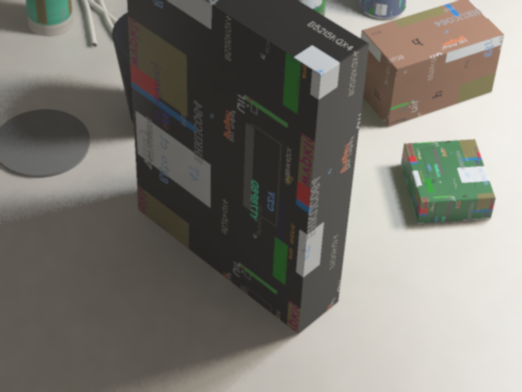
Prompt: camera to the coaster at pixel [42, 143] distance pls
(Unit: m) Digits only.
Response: 1.246

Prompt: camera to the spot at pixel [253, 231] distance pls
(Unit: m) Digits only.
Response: 1.062

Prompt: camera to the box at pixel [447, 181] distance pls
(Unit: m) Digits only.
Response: 1.192

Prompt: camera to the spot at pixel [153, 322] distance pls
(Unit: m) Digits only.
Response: 1.101

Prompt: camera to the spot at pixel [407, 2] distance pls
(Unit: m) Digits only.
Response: 1.429

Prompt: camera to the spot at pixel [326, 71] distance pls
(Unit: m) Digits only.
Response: 0.890

